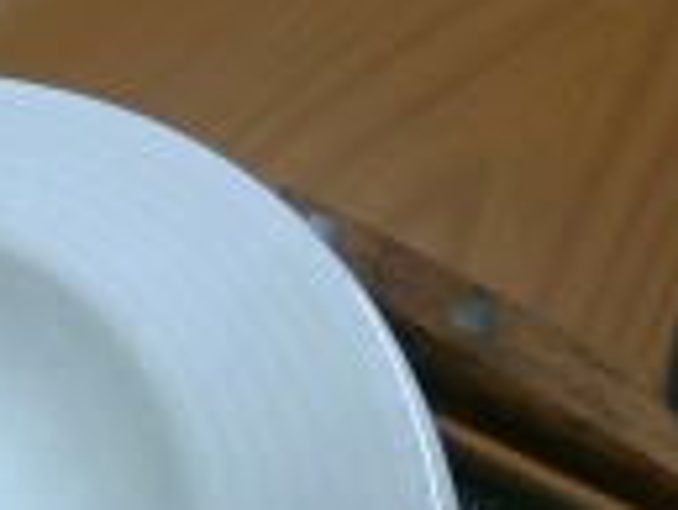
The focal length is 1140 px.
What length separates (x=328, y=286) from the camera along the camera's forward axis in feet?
0.50

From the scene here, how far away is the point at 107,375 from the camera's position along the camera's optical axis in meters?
0.16

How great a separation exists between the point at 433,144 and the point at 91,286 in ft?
0.26

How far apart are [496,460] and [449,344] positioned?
0.02 m

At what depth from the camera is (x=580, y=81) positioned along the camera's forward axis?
229 millimetres

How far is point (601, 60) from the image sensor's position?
0.764ft

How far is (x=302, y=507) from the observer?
0.13m

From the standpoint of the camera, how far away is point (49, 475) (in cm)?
16.1

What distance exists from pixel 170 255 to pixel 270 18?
0.339 feet

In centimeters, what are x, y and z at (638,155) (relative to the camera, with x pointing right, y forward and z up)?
(5.0, 21.3, 1.7)

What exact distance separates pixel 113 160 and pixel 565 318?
0.07m

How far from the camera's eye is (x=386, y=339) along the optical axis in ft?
0.47

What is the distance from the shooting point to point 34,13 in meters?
0.26

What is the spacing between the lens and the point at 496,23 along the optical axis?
0.24 m

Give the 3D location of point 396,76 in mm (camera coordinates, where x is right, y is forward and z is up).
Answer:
(10, 234, 35)

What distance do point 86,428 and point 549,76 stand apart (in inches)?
4.65

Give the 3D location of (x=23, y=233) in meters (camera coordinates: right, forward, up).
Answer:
(-0.049, 0.173, 0.003)
